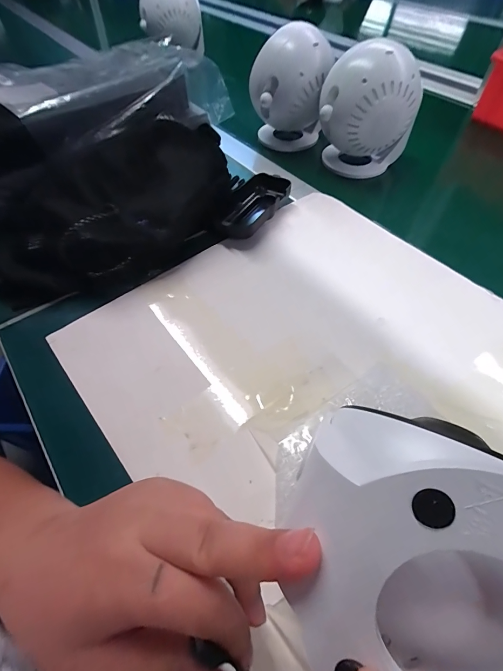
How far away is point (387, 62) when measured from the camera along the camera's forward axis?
1.146 feet

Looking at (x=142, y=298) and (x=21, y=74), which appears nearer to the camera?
(x=142, y=298)

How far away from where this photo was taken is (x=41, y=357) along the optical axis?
28.1cm

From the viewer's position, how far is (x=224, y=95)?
427 millimetres

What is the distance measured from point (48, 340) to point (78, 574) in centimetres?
22.1

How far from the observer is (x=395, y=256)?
0.347 m

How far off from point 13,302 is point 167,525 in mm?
292

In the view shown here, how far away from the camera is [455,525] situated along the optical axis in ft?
0.291

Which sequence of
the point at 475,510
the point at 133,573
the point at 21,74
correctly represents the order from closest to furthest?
the point at 475,510
the point at 133,573
the point at 21,74

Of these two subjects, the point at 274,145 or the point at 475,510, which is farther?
the point at 274,145

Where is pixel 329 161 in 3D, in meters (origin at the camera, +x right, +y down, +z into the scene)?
(0.110, -0.244, 0.455)

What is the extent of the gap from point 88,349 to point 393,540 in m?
0.271

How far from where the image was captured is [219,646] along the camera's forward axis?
0.380 ft

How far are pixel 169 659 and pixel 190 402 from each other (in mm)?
150

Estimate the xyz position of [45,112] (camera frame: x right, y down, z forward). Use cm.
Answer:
(-20.9, -22.6, 32.8)

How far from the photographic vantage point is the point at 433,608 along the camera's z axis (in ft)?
0.334

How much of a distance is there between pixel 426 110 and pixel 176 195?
568 millimetres

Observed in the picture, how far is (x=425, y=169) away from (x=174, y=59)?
570mm

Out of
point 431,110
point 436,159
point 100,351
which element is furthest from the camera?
point 436,159

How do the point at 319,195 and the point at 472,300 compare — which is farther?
the point at 319,195

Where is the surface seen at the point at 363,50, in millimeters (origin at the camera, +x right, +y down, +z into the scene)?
(123, -314, 357)

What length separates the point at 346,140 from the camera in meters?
0.401

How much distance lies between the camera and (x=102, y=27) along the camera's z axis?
1.181 m
